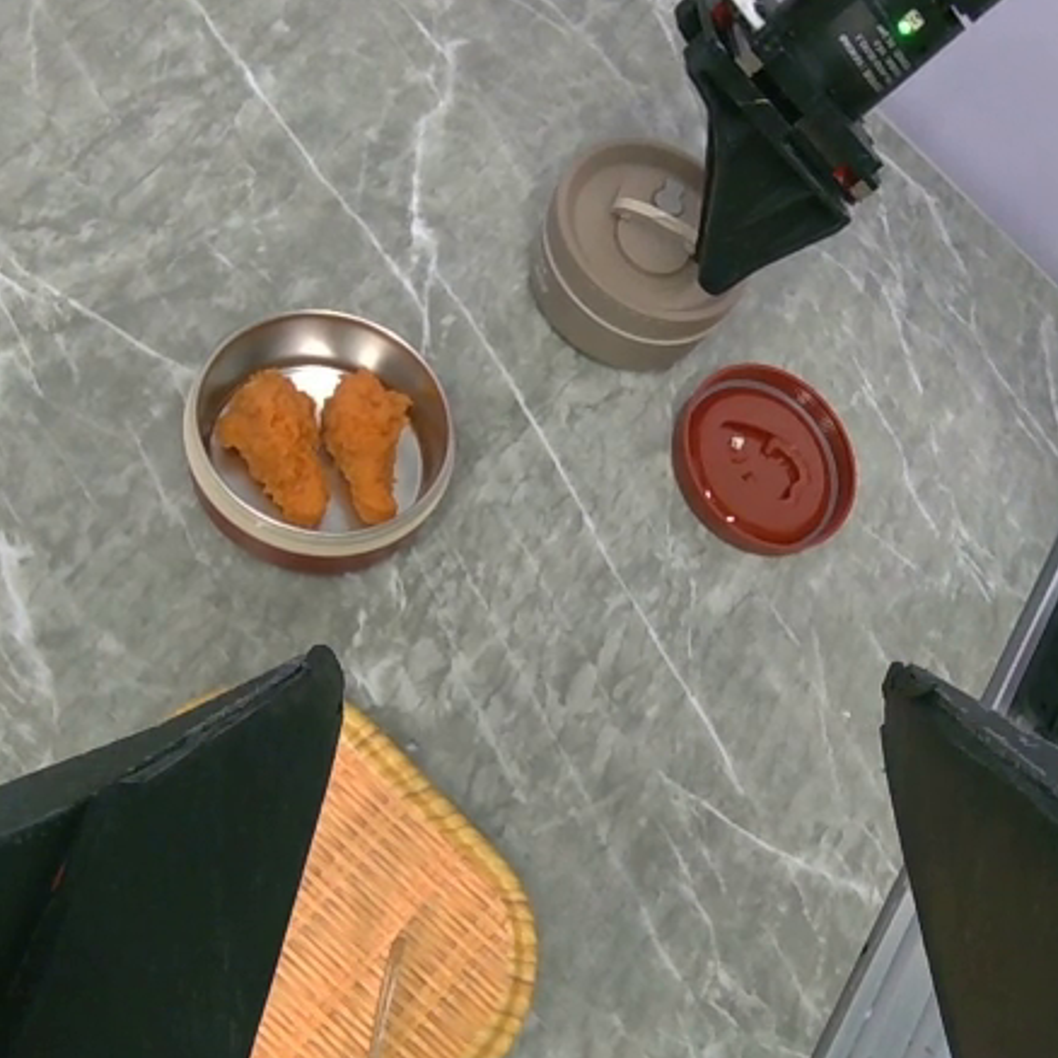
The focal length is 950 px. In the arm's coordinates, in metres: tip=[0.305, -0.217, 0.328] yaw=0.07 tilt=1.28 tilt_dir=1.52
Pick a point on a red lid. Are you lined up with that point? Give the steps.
Red lid: at (764, 457)
Spot straight below the gripper: (369, 842)
Error right in the image ≈ 0.204 m
Error up in the image ≈ 0.233 m
Image right, in the arm's axes = (cos(yaw), sin(yaw)) = (cos(0.07), sin(0.07)) = (0.998, 0.070)
Image up, in the arm's axes = (-sin(yaw), cos(yaw)) = (-0.070, 0.998)
Move = error right × image right + error up × image up = 0.204 × (0.998, 0.070) + 0.233 × (-0.070, 0.998) = (0.187, 0.247) m
Target = tip + move = (0.305, -0.217) + (0.187, 0.247) = (0.492, 0.030) m
Distance to move = √(0.187² + 0.247²) = 0.310 m
Lined up (within 0.02 m)? 0.310 ≥ 0.02, so no
